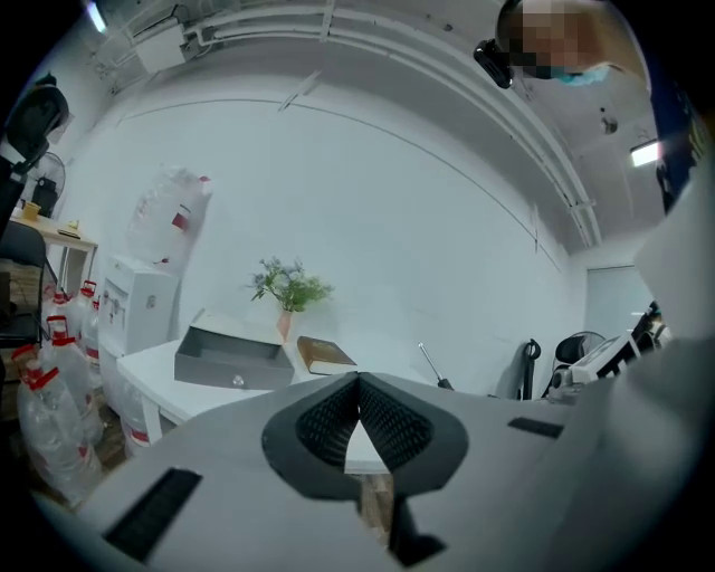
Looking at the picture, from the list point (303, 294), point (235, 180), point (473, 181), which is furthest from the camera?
point (473, 181)

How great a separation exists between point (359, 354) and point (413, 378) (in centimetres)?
29.3

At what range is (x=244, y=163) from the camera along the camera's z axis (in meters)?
0.738

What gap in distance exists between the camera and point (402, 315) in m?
0.886

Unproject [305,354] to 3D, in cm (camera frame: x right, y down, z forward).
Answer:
(-17.1, 22.1, 52.3)

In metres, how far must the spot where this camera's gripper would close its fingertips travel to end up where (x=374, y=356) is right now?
0.803

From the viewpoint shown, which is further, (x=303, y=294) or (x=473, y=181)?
(x=473, y=181)

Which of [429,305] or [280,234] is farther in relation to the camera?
[429,305]

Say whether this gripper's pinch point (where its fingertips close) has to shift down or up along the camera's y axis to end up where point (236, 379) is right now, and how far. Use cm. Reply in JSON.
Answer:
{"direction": "down", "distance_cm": 12.4}

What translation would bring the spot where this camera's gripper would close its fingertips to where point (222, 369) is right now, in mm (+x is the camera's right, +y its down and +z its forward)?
(-257, 98, 136)

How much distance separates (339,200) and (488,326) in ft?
4.264

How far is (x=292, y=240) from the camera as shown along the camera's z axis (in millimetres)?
785

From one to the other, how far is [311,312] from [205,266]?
608mm

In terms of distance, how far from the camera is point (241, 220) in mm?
734

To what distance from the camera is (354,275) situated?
84.1cm

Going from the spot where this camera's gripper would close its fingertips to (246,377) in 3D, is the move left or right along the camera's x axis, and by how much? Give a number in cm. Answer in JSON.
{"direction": "left", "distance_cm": 22.7}

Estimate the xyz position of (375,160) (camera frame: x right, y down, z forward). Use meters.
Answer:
(0.116, -0.792, 0.897)

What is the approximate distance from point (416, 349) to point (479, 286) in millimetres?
633

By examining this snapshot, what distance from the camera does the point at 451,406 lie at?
2.37 inches

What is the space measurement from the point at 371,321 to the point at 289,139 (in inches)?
46.84

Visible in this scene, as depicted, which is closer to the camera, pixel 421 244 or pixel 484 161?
pixel 421 244

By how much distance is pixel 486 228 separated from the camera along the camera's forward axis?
3.489ft

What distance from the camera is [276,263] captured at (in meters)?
0.617

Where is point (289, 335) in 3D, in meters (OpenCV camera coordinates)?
(-0.314, 0.224, 0.740)

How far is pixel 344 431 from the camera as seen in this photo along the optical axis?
8.3 centimetres

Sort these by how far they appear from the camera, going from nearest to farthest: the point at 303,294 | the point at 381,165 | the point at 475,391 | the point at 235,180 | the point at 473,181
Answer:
the point at 303,294
the point at 235,180
the point at 381,165
the point at 475,391
the point at 473,181

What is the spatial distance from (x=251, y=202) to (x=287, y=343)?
0.735m
